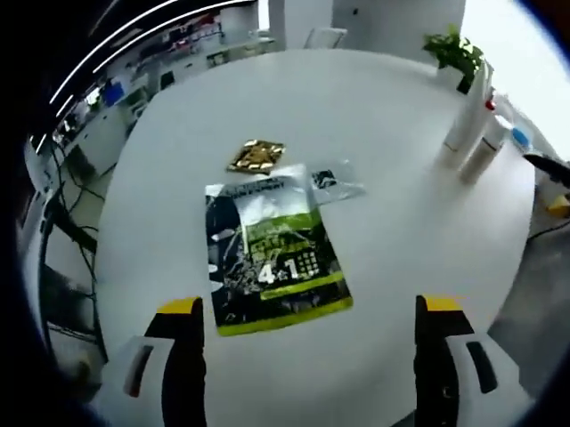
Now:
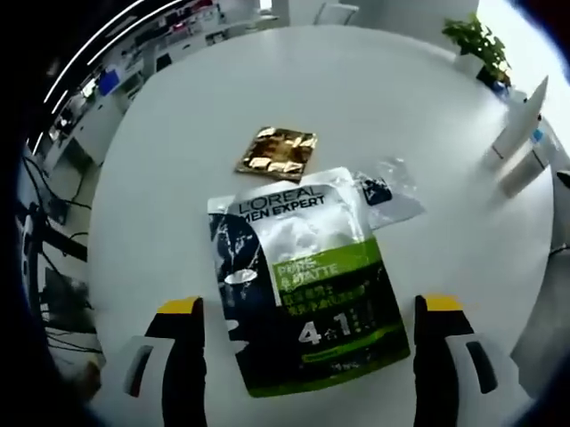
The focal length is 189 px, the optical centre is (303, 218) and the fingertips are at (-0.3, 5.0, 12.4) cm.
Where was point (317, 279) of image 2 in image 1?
[274, 235]
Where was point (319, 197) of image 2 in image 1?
[281, 183]
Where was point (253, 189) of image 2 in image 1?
[237, 180]
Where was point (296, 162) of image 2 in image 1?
[268, 162]
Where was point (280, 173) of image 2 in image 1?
[257, 169]
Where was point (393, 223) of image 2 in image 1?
[335, 201]
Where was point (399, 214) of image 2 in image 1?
[340, 194]
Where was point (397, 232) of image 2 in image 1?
[338, 207]
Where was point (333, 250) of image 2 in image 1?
[288, 216]
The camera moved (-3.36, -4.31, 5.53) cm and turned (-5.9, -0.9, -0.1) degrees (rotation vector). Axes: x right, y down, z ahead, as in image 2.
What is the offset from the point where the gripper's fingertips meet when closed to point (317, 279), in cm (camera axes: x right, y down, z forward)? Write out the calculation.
In image 1: (274, 235)
Lens distortion: small
Corrected for the turn = (274, 235) rotated by (5.9, 0.9, 0.1) degrees = (277, 215)
Disparity in y = 215 - 279 = -64 px
Pixels from centre = 215 - 218 = -3 px
Depth = (focal length * move down - pixels from centre * move ahead) / disparity = (189 * (-4.31) - (-3) * 5.53) / (-64) = (-814.59 - (-16.59)) / (-64) = -798 / (-64) = 12.5 cm
Right of the camera ≈ 1.0 cm
Down from the camera ≈ 4.2 cm
From the fingertips = (right, down, depth) - fingertips = (1.0, 4.2, 12.5) - (-0.3, 5.0, 12.4) = (1.3, -0.8, 0.1) cm
Would the fingertips close on that exact spot? yes
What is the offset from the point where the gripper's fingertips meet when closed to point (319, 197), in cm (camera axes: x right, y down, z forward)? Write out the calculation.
In image 1: (281, 183)
Lens distortion: small
Corrected for the turn = (281, 183) rotated by (5.9, 0.9, 0.1) degrees = (284, 162)
Disparity in x = 284 - 319 = -35 px
Pixels from centre = 284 - 303 = -19 px
Depth = (focal length * move right - pixels from centre * move ahead) / disparity = (189 * (-3.36) - (-19) * 5.53) / (-35) = (-635.04 - (-105.07)) / (-35) = -529.97 / (-35) = 15.1 cm
Right of the camera = (x - centre x) * depth / focal length = (319 - 303) * 15.1 / 189 = 1.3 cm
Down from the camera = (y - centre y) * depth / focal length = (197 - 218) * 15.1 / 189 = -1.7 cm
From the fingertips = (right, down, depth) - fingertips = (1.3, -1.7, 15.1) - (-0.3, 5.0, 12.4) = (1.6, -6.7, 2.7) cm
Would the fingertips close on that exact spot? no
